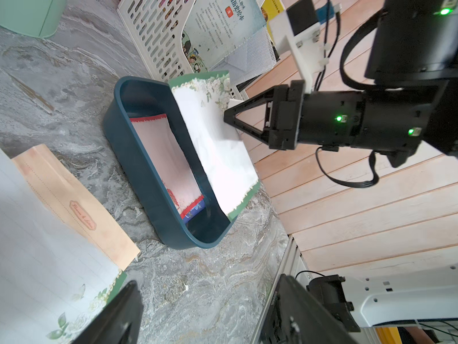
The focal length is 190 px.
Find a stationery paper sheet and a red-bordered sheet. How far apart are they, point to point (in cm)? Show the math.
Stationery paper sheet: at (215, 142), depth ≈ 24.9 cm
Red-bordered sheet: at (164, 158), depth ≈ 33.0 cm
Gap in the image plane ≈ 8.6 cm
Depth gap = 33.0 - 24.9 = 8.1 cm
Straight-line distance = √(gap in the image plane² + depth gap²) = √(8.6² + 8.1²) = 11.8 cm
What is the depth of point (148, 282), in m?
0.23
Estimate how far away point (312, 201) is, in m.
0.65
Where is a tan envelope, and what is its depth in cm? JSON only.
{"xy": [75, 202], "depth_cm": 18.4}
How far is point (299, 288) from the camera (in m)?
0.08
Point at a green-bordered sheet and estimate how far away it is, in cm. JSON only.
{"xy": [16, 238], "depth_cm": 14.5}
